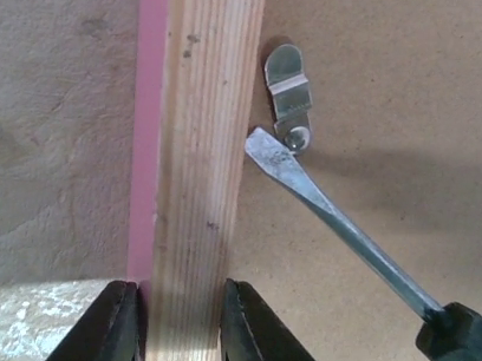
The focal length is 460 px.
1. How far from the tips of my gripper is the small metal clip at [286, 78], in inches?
2.0 in
